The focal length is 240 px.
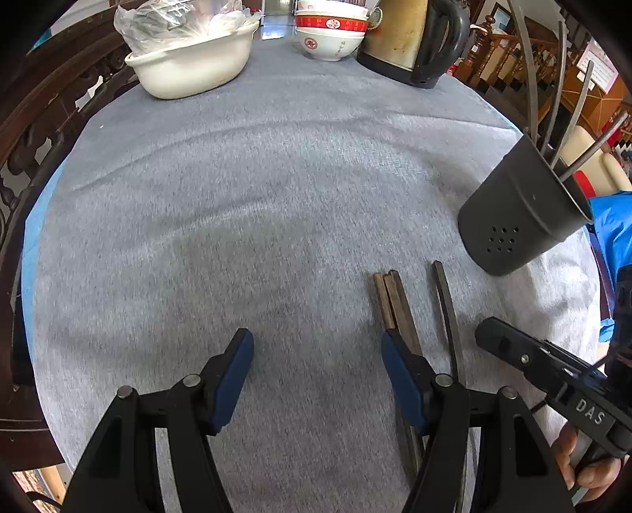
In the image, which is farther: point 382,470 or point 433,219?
point 433,219

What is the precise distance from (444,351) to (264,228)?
140mm

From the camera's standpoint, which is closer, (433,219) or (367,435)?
(367,435)

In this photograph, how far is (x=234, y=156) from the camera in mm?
173

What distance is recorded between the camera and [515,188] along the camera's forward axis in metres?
0.107

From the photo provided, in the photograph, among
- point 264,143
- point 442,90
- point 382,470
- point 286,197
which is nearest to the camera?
point 382,470

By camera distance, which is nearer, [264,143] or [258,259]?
[258,259]

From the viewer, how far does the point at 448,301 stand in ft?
0.463

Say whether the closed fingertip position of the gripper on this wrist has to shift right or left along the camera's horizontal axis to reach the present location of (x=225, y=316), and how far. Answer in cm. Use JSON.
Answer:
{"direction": "left", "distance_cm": 5.0}

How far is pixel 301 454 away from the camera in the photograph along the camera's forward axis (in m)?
0.102

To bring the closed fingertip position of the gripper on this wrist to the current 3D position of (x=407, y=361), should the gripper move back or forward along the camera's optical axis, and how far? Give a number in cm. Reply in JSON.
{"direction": "back", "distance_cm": 4.2}

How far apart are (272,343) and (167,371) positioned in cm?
6.4

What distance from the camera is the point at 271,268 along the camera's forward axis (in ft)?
0.464

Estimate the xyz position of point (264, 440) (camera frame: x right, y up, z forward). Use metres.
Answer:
(-0.027, -0.089, 0.103)

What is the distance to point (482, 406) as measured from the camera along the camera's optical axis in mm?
61

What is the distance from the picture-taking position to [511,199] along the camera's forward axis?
0.368 feet

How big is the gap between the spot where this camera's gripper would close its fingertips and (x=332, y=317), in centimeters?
1.4

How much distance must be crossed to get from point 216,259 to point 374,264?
0.321 feet

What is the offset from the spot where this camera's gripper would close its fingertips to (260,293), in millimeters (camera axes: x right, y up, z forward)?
(-31, 22, 4)

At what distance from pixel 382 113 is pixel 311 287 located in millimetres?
220

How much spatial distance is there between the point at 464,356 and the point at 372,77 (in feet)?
1.228

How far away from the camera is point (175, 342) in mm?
117

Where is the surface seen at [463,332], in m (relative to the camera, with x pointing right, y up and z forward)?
(0.101, -0.042, 0.139)

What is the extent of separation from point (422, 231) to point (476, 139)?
229 millimetres

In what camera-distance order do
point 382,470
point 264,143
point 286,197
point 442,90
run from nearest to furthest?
1. point 382,470
2. point 286,197
3. point 264,143
4. point 442,90

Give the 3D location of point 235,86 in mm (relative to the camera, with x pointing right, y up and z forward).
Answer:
(-99, 228, 223)

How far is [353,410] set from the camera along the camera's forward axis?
115 millimetres
